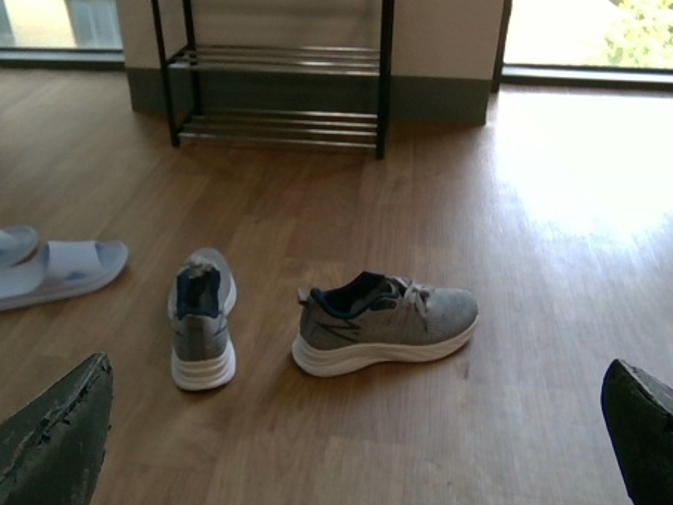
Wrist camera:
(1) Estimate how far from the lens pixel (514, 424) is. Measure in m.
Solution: about 0.732 m
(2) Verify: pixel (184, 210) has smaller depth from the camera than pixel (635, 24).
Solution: yes
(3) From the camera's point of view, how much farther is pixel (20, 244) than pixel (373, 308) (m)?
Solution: about 0.241 m
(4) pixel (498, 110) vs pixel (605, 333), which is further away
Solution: pixel (498, 110)
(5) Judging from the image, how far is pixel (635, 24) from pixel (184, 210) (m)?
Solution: about 1.453 m
